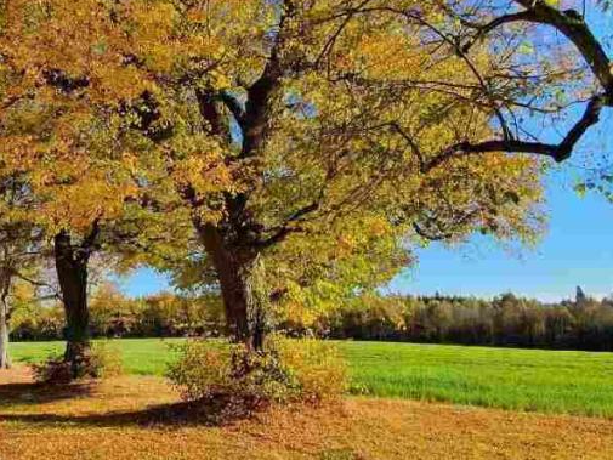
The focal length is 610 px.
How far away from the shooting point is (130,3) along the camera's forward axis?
316 inches

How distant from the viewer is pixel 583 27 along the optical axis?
17.2ft

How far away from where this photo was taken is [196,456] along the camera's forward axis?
796cm

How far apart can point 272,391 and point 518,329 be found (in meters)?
50.7

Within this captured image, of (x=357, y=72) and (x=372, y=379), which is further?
(x=372, y=379)

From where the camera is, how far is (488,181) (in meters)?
9.52

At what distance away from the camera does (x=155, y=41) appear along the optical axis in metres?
7.84

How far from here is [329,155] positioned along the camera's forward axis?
22.8 feet

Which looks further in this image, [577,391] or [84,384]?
[577,391]

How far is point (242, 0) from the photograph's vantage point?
877cm

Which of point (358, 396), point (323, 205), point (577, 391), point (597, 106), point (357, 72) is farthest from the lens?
point (577, 391)

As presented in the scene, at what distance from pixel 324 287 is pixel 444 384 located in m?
8.27

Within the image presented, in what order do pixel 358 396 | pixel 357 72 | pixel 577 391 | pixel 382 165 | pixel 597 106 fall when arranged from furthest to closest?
pixel 577 391 → pixel 358 396 → pixel 357 72 → pixel 382 165 → pixel 597 106

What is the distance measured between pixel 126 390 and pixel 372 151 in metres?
10.4

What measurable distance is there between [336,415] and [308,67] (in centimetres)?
584

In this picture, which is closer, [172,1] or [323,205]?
[172,1]

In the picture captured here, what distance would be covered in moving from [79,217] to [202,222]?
7.15 feet

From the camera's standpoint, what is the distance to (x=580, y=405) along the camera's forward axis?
1561 centimetres

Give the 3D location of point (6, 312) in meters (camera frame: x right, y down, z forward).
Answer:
(-12.76, 3.58, 24.44)

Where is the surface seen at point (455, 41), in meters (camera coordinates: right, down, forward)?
(1.32, -1.73, 5.85)

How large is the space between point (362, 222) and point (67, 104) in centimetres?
541

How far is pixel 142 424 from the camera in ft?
33.4

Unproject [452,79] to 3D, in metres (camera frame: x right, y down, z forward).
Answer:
(2.04, -2.21, 9.34)
